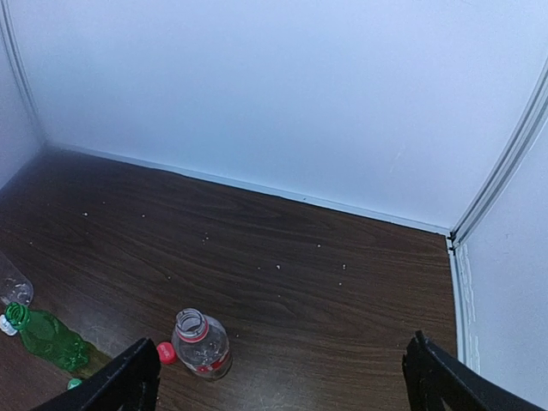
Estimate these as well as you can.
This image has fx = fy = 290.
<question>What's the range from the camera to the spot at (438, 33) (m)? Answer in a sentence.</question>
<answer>The distance between the camera and the spot at (438, 33) comes out to 0.331 m.</answer>
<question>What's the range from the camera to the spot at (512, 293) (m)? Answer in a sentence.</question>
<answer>From the lens, the spot at (512, 293) is about 0.342 m away.</answer>
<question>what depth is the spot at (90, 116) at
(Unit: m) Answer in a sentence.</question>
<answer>The distance between the camera and the spot at (90, 116) comes out to 0.609 m.</answer>
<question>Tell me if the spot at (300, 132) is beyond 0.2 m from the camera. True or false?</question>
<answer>true</answer>
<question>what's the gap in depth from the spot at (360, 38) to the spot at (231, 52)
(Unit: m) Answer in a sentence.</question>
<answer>The difference in camera distance, the spot at (231, 52) minus the spot at (360, 38), is 0.066 m.</answer>
